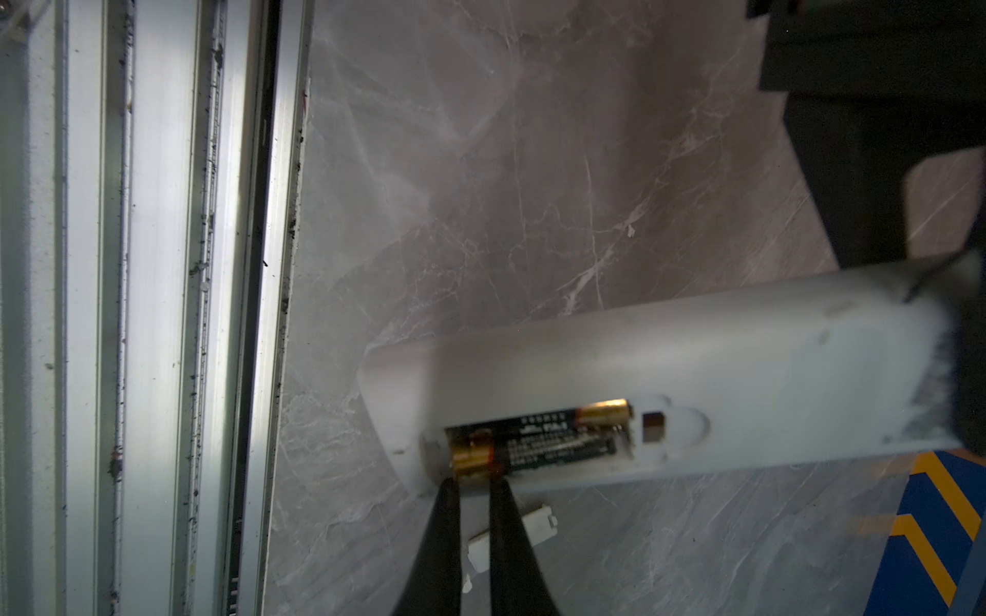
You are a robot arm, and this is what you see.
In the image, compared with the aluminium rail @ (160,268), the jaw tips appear lower.
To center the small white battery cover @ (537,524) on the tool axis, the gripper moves 4.0 cm right and 14.7 cm down.
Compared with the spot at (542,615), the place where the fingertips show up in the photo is higher.
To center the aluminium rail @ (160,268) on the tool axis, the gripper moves 14.1 cm left and 2.9 cm up.
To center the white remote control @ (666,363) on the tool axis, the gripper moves 4.1 cm right and 4.2 cm up.
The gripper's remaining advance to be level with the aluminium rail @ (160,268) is 8.3 cm.
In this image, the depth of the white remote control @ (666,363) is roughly 7.5 cm.
